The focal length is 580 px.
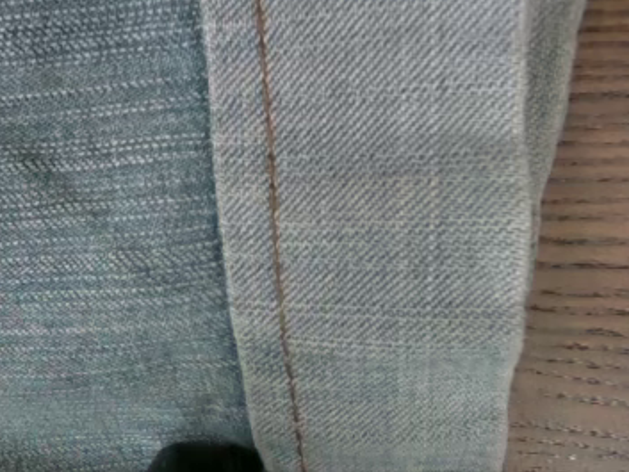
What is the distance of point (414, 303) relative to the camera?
0.09 metres

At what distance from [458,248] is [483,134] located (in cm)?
1.6

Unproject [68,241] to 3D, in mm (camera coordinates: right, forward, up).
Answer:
(-37, 83, -1)

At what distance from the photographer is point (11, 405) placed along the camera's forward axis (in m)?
0.09

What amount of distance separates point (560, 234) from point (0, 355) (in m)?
0.09

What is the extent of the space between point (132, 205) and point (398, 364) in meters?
0.05

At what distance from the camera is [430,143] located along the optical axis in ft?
0.27

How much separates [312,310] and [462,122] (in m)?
0.03

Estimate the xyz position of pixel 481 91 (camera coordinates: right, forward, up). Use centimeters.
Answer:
(2.1, 8.0, 1.9)

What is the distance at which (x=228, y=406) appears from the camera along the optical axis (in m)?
0.09

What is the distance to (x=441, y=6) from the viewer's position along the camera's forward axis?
0.08 meters

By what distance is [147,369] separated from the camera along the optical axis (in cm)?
8.9

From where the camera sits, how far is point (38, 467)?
0.303ft

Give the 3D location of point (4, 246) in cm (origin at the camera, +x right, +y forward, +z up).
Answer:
(-4.8, 8.3, -0.2)

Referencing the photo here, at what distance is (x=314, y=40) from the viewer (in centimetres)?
7.8

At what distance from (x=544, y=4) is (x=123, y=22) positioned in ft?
0.18

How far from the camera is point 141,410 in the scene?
0.09m

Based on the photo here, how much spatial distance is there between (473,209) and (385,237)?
12mm
